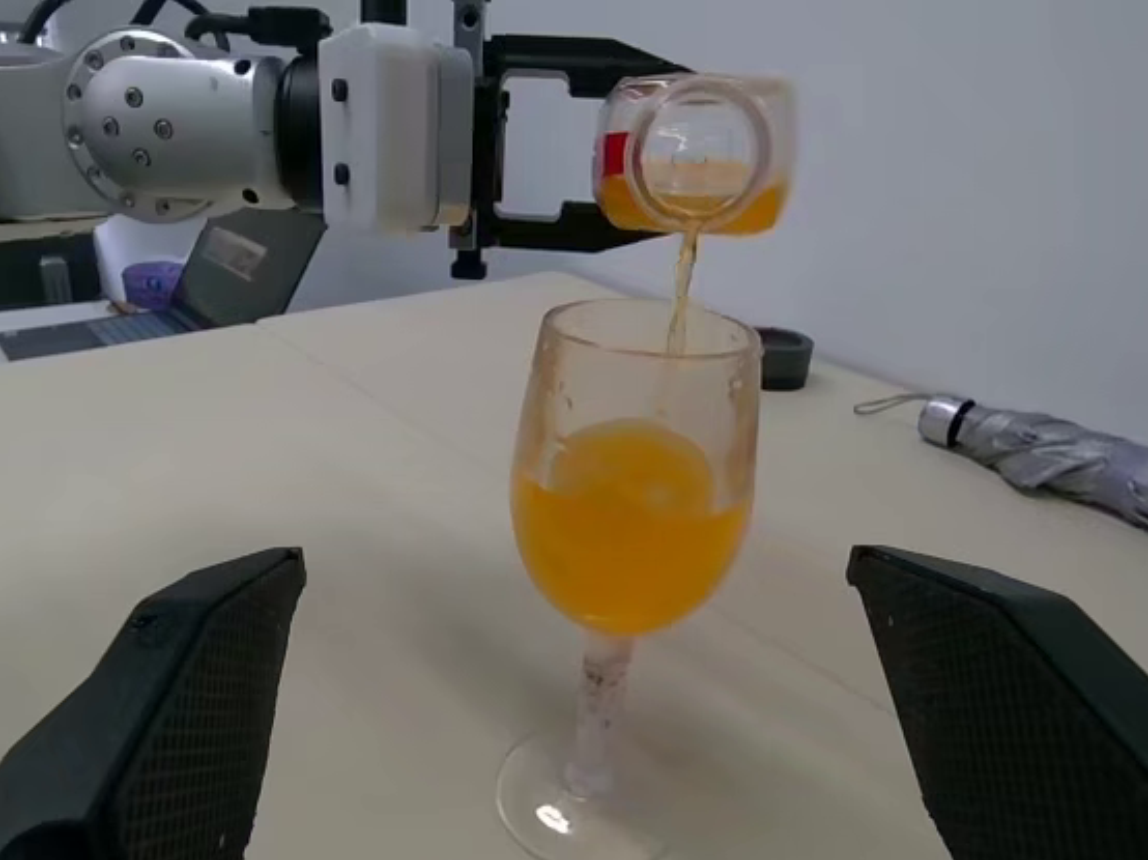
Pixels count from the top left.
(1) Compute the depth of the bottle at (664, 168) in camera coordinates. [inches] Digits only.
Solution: 9.1
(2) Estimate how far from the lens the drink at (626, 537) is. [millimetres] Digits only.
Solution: 220
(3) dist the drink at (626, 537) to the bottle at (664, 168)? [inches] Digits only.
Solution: 4.2
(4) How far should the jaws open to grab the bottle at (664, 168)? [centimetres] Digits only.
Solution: 4.0
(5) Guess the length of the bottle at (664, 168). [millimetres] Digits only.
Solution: 56
